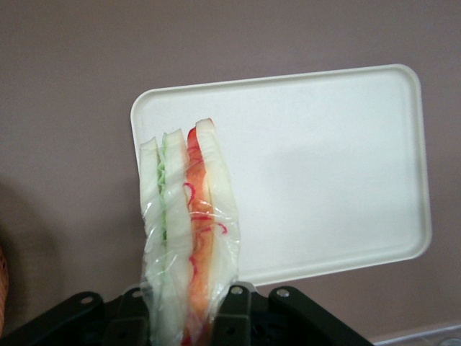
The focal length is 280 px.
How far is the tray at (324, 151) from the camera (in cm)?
37.8
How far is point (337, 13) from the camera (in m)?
0.372
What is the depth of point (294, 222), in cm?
38.1
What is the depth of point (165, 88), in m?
0.353
